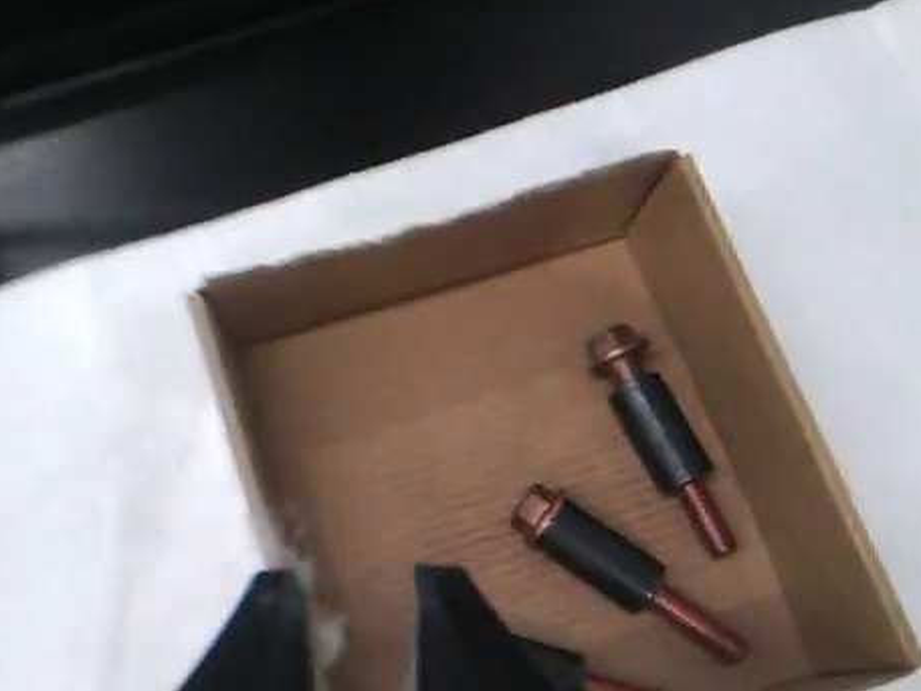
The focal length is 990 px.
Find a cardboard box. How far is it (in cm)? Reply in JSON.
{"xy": [404, 380], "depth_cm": 33.5}
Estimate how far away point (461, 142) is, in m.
0.363
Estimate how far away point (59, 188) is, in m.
0.360
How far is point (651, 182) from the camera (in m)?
0.316
